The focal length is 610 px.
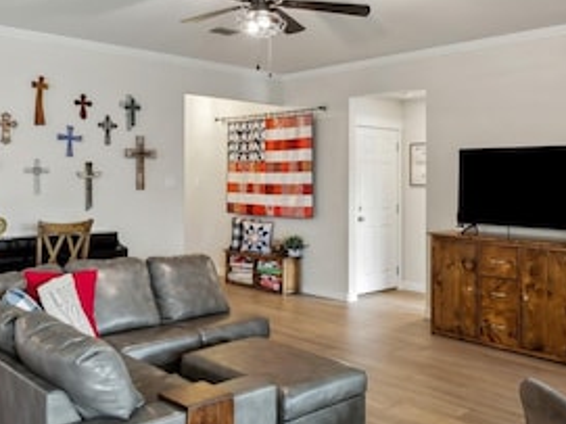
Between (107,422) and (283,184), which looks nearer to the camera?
(107,422)

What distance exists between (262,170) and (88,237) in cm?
276

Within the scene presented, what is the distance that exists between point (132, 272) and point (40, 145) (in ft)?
7.26

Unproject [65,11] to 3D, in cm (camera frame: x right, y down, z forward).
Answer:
(-170, -158, 463)

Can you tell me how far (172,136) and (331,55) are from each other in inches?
74.6

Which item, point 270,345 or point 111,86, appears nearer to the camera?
point 270,345

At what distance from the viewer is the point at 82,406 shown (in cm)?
205

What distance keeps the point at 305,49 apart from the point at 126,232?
102 inches

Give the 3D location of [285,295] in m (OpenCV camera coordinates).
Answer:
(0.02, 0.96, 7.27)

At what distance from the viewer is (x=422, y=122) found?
7308 mm

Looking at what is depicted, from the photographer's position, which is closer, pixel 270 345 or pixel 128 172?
pixel 270 345

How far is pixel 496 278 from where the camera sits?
5034 millimetres

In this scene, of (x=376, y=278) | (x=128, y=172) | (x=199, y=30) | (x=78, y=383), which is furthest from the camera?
(x=376, y=278)

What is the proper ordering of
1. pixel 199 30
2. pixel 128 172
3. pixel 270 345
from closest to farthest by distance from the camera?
pixel 270 345
pixel 199 30
pixel 128 172

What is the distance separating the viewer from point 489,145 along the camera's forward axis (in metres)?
5.51

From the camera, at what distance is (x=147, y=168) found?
6.30m

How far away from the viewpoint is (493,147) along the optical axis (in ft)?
17.9

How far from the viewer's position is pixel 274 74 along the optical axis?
24.1 feet

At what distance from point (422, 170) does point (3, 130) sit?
4.67m

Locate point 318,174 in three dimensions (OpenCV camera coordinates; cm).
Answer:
(41, -46, 708)

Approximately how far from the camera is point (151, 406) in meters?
2.20

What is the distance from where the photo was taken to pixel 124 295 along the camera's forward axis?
3.86 meters

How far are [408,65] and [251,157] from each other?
8.23ft
